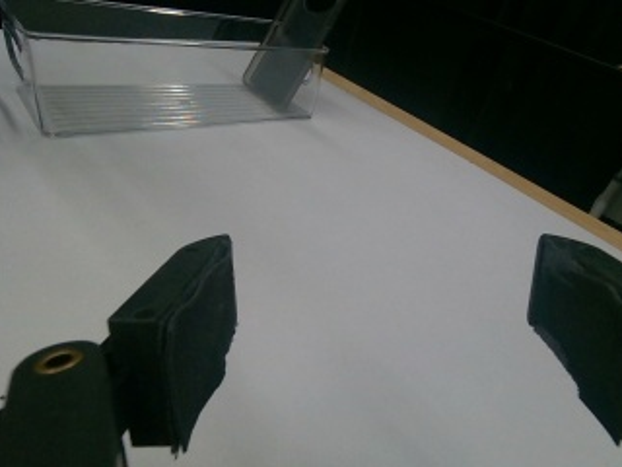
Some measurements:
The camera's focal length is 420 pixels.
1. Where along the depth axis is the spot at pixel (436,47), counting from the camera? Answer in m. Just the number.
1.481
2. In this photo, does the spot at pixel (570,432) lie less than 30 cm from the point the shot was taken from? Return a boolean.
True
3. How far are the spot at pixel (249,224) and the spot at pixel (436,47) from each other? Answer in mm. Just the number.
1450
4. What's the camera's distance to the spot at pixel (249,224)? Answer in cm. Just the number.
28.8
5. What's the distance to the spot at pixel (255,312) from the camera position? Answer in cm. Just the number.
22.7
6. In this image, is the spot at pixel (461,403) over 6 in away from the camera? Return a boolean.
True
